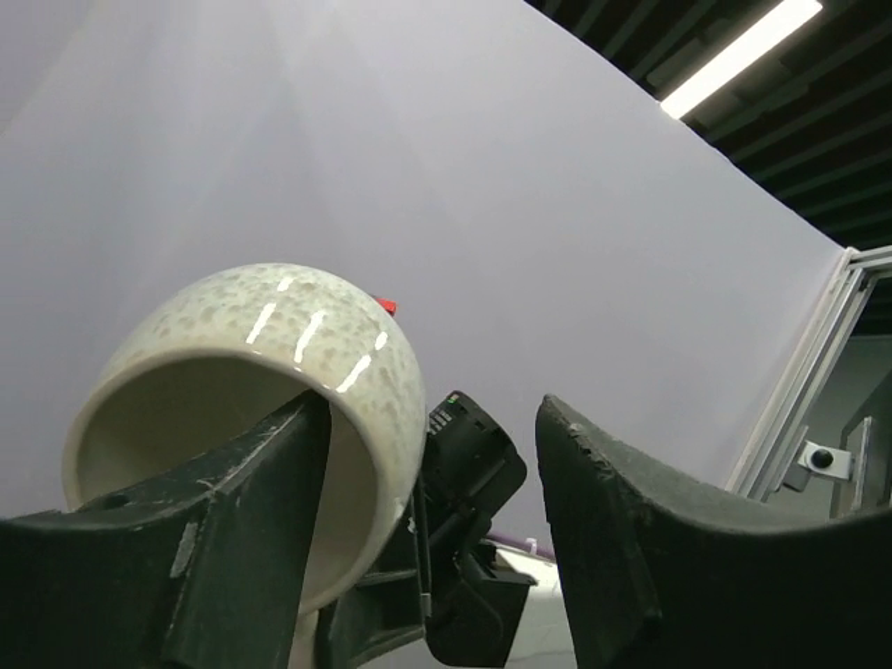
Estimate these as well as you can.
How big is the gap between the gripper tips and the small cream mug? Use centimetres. From the end effector fingertips to the small cream mug it is 5.0 cm.
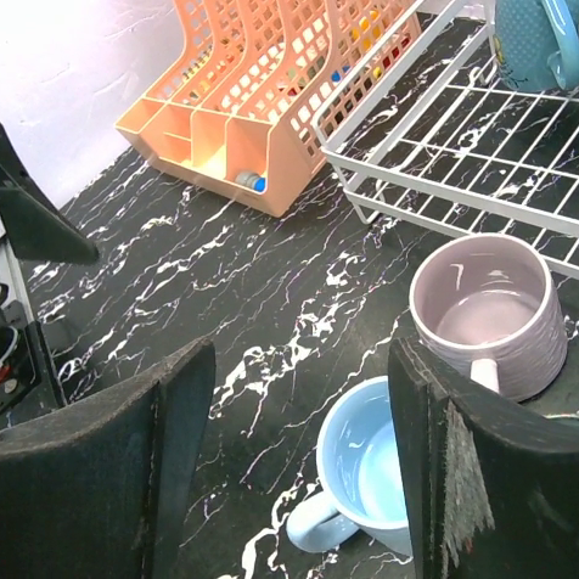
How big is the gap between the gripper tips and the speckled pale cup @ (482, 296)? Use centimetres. From the end effector fingertips to the speckled pale cup @ (482, 296) it is 27.9 cm.
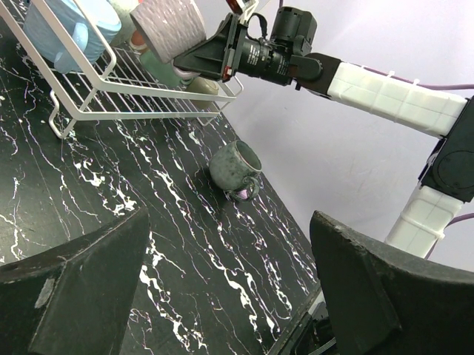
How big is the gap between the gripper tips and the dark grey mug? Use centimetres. From the end effector fingertips to the dark grey mug it is 40.3 cm.
